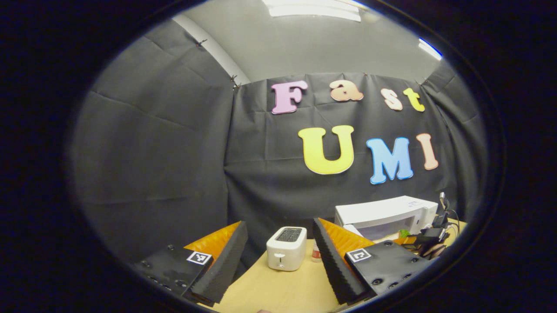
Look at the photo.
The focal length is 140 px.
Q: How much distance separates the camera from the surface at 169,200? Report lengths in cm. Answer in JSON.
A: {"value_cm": 45.8}
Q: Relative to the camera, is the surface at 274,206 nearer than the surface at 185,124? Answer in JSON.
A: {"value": false}
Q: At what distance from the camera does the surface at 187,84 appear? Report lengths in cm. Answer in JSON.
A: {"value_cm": 58.8}
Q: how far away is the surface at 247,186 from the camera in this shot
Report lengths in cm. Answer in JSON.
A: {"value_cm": 85.2}
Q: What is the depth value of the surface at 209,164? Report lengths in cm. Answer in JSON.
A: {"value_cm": 75.9}
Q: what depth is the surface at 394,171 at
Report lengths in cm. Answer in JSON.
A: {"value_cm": 65.1}
